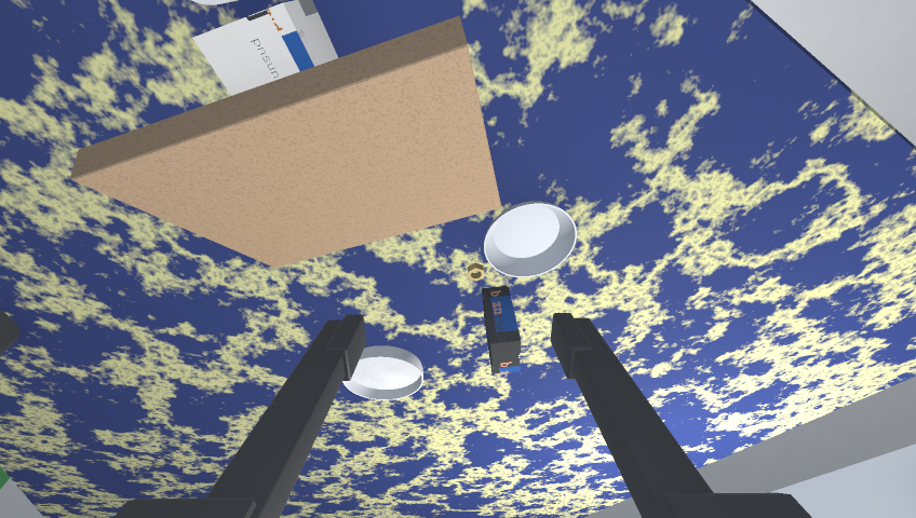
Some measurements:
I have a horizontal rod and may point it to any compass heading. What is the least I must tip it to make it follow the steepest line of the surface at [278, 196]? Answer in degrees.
29
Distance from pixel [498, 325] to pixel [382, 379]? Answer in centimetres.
18.0
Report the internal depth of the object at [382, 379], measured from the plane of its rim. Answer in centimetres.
1.1
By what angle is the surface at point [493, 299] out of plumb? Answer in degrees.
0
